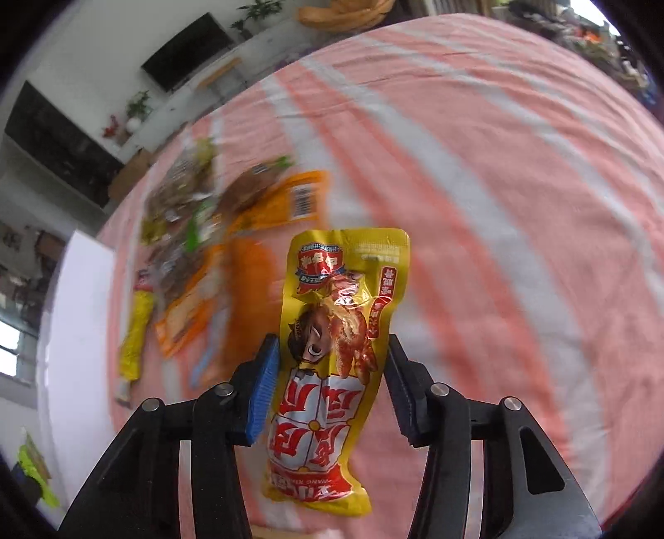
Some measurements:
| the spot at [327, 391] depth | 0.084 meters |
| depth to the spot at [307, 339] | 0.093 meters |
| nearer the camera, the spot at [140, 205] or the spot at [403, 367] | the spot at [403, 367] |
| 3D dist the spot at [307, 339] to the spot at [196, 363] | 0.134 meters |
